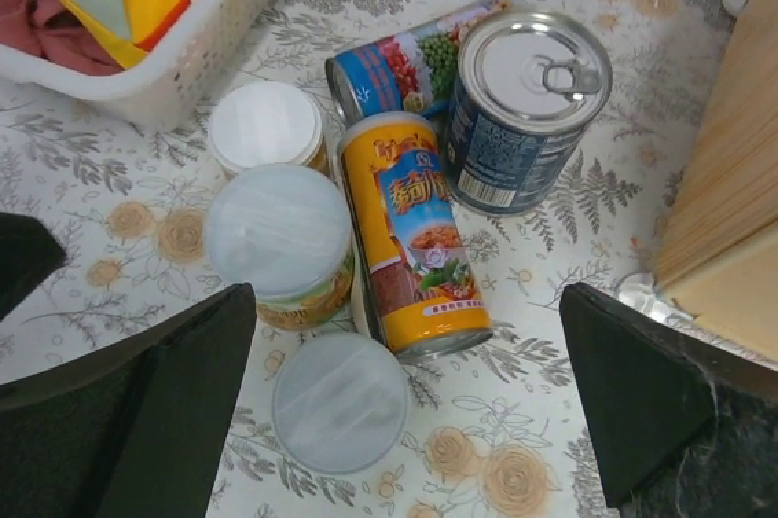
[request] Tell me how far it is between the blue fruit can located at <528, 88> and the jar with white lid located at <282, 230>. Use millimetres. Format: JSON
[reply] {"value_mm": 151}
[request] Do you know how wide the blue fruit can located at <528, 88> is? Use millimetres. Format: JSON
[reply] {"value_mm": 77}
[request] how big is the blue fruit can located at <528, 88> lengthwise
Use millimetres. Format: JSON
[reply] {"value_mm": 131}
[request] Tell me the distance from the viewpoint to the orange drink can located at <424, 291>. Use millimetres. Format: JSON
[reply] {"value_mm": 287}
